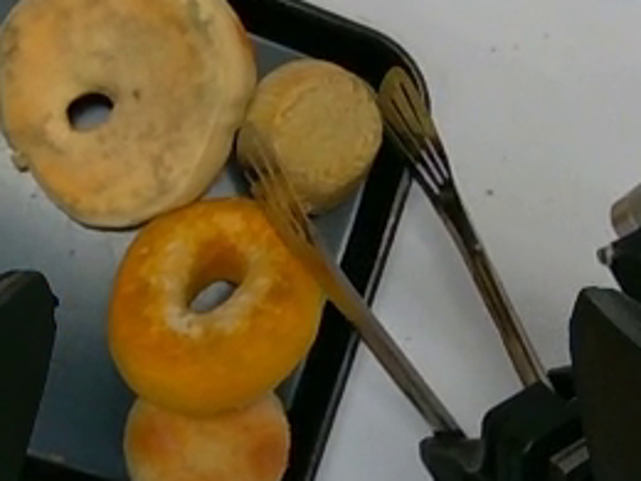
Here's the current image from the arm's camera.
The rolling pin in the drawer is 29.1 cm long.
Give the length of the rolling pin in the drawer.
The rolling pin is 29.1 cm long.
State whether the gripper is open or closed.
The gripper is open, with its two slotted tips spread apart.
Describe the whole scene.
Several round bread items, two of them with holes in the middle, sit close together on a dark metal tray. Two metal utensils with slotted tips reach in from the lower right. Dark parts are visible at the left and right edges of the view.
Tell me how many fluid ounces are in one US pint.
There are 16 US fluid ounces in one US pint.
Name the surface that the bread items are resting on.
They are resting on a dark metal baking tray.
Tell me the distance from the camera to the small round roll at <311, 131>.
~40.4 centimetres
